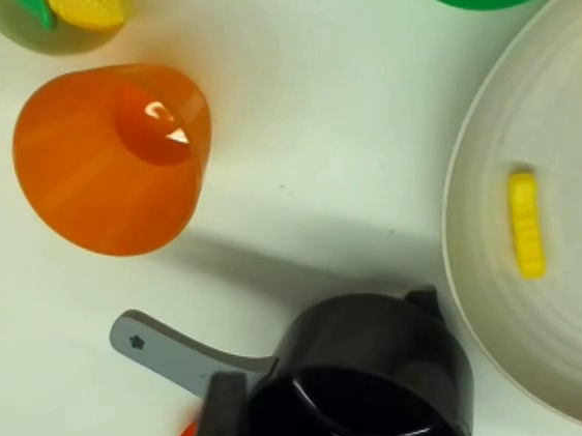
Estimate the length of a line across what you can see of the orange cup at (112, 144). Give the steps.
Physical span: about 8.1 cm
Endpoints: (112, 66), (112, 255)
Apparent span = 255 - 66 = 189 px
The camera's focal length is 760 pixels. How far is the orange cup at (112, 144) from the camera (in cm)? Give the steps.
Distance from the camera = focal length * physical span / apparent span = 760 * 8.1 / 189 = 32.6 cm
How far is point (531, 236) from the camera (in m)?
0.356
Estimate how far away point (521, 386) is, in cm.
36.5
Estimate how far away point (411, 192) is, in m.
0.370
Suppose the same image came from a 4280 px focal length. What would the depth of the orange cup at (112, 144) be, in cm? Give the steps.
Distance from the camera = focal length * physical span / apparent span = 4280 * 8.1 / 189 = 183.4 cm
